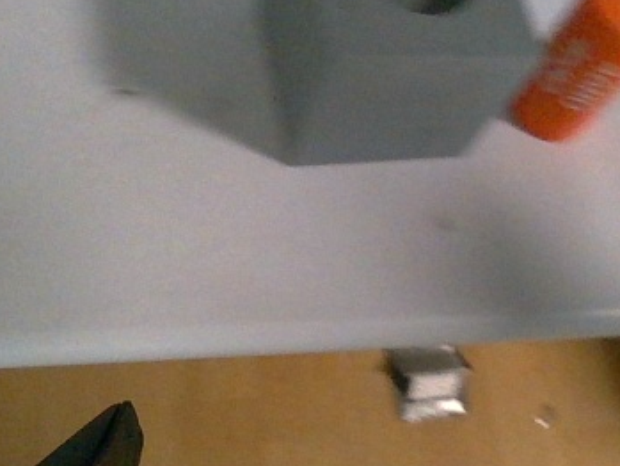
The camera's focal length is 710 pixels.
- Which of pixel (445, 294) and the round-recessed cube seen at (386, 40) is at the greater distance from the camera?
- Pixel (445, 294).
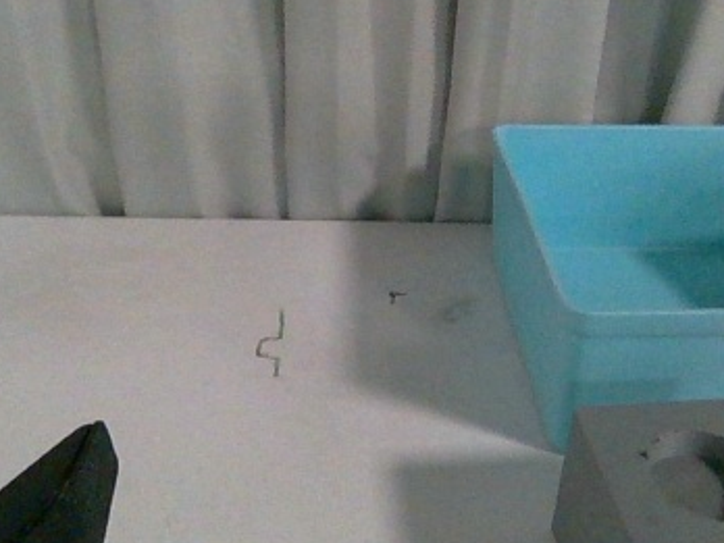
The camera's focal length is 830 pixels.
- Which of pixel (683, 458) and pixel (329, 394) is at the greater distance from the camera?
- Pixel (329, 394).
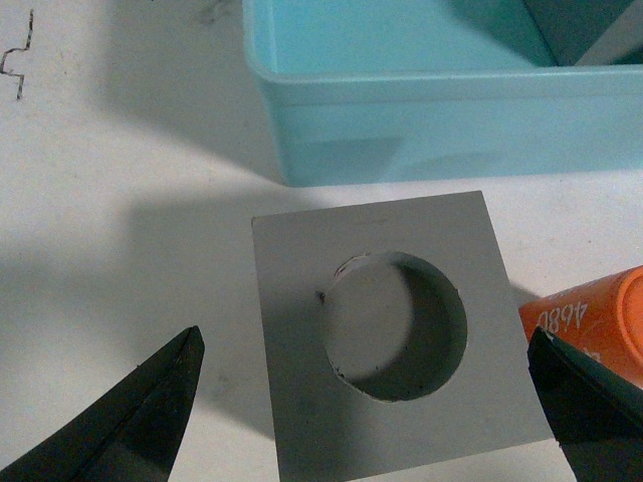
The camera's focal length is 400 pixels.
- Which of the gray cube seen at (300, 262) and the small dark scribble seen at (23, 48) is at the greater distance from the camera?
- The small dark scribble.
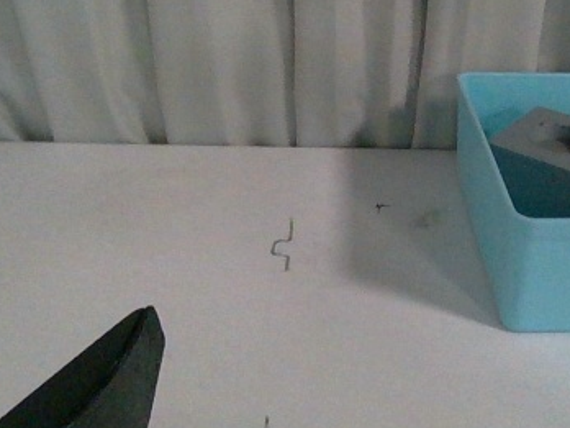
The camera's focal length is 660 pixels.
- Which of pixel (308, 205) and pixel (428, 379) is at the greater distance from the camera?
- Pixel (308, 205).
